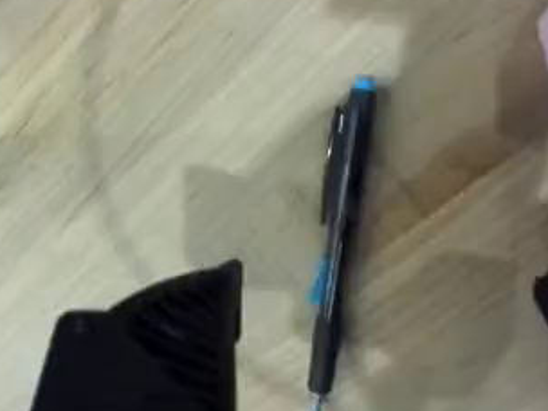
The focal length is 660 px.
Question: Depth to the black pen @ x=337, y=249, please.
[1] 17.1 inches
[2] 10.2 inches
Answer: 2

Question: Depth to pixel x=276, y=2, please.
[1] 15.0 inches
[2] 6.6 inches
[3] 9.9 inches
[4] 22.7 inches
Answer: 3

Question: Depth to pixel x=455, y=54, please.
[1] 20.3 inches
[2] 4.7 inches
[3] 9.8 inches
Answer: 3

